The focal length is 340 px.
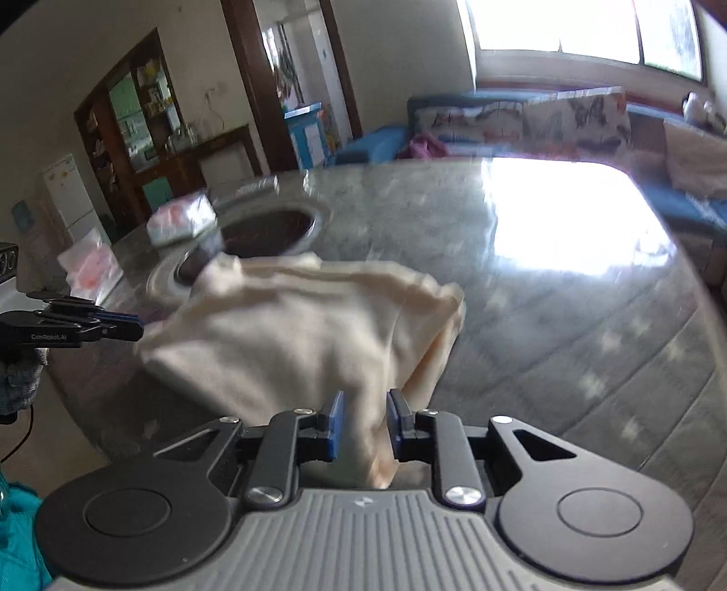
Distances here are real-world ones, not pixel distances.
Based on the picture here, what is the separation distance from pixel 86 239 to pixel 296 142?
114.89 inches

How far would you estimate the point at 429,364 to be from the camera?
0.21 m

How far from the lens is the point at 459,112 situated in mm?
1542

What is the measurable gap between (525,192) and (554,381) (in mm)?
338

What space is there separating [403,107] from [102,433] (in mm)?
2174

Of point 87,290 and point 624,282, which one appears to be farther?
point 87,290

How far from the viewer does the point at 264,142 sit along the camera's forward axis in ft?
7.73

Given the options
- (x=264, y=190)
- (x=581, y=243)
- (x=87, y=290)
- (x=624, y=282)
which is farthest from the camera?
(x=264, y=190)

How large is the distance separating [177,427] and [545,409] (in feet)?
0.88

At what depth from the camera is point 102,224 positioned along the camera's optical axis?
11.552 feet

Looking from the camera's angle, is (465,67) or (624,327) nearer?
(624,327)

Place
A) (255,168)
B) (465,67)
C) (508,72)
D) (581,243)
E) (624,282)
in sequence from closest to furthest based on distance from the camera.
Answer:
(624,282) → (581,243) → (465,67) → (508,72) → (255,168)

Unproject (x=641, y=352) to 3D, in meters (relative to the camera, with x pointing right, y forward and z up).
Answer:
(0.208, 0.189, -0.029)

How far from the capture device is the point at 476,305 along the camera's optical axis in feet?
0.88

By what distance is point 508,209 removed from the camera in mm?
396

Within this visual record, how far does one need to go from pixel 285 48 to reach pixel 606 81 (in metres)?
3.49

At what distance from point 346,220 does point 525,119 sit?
156.8 centimetres

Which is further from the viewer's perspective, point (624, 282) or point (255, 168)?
point (255, 168)

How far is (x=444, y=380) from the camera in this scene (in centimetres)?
22.1

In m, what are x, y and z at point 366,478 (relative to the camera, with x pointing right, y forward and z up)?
(0.001, 0.143, -0.076)

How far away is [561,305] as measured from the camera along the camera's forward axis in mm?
247

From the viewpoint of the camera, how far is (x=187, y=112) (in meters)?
2.33

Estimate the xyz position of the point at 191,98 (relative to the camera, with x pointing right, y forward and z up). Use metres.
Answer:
(-1.530, 2.230, 1.885)
